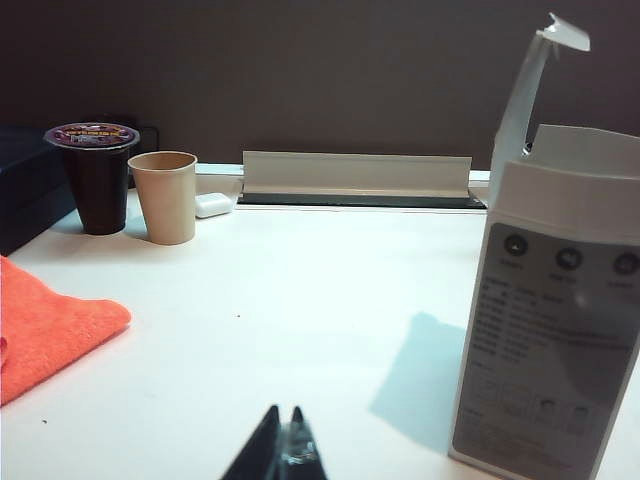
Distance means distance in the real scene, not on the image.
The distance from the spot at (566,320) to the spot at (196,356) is 27 cm.
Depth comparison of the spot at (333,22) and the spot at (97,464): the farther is the spot at (333,22).
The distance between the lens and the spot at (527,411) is 24 cm.
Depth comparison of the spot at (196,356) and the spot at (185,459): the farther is the spot at (196,356).
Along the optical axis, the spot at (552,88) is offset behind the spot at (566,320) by 51 cm.
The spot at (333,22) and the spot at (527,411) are 60 cm apart.
